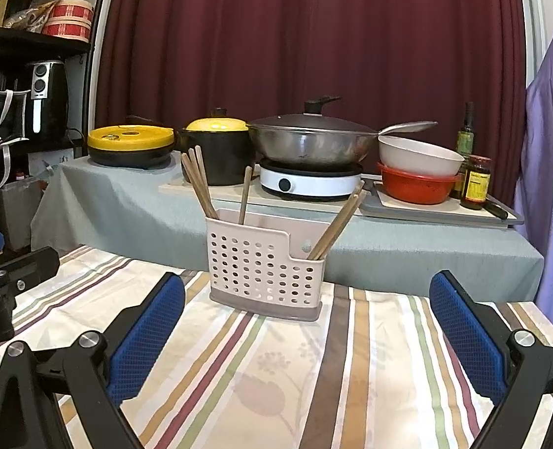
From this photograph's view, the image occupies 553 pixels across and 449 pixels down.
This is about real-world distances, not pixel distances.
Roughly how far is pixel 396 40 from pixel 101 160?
104.3cm

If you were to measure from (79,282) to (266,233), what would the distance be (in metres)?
0.386

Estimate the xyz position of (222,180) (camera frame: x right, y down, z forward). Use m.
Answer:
(-0.143, -0.114, 0.788)

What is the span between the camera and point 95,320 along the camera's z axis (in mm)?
399

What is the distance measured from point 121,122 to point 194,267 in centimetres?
90.4

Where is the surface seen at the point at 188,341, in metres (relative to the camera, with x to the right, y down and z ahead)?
(-0.127, 0.166, 0.395)

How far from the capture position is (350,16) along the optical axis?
850 mm

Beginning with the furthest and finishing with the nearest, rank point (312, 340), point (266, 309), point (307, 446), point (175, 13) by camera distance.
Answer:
point (175, 13)
point (266, 309)
point (312, 340)
point (307, 446)

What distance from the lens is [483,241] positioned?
0.535m

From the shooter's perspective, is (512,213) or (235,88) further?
(235,88)

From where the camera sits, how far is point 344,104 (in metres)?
0.977

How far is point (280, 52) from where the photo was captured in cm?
100.7

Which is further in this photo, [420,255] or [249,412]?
[420,255]

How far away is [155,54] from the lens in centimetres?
108.7

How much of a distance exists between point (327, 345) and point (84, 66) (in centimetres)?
132.9

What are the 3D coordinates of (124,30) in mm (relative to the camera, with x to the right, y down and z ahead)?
(-708, -827, 1024)

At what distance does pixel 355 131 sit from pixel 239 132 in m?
0.302

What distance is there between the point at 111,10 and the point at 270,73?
852mm

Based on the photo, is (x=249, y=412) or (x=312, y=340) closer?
(x=249, y=412)

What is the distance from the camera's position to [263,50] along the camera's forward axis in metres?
1.000

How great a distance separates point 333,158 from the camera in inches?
24.80

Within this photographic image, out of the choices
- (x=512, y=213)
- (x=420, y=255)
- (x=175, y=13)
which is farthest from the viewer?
(x=175, y=13)

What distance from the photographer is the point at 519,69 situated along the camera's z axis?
2.059 feet
